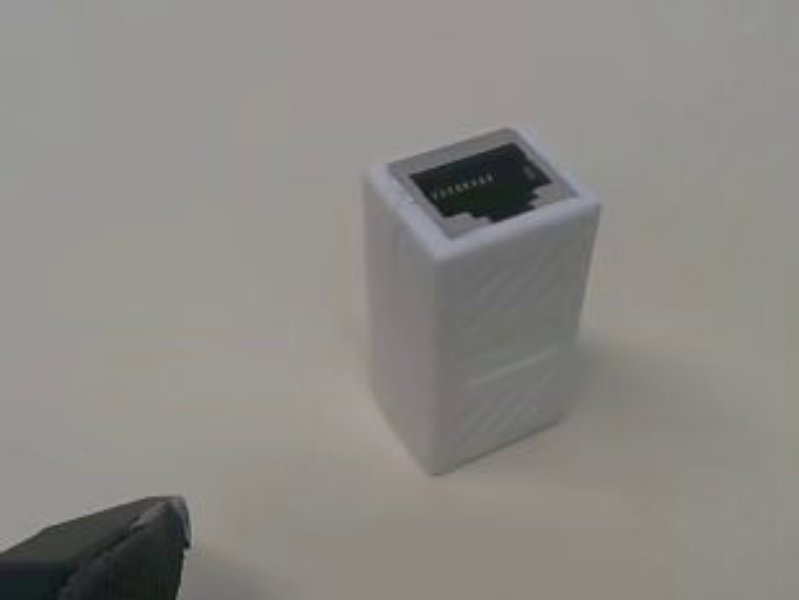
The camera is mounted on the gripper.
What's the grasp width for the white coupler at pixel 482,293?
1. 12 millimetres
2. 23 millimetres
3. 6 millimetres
2.
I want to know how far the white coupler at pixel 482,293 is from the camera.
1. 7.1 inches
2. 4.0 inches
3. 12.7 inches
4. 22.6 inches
2.
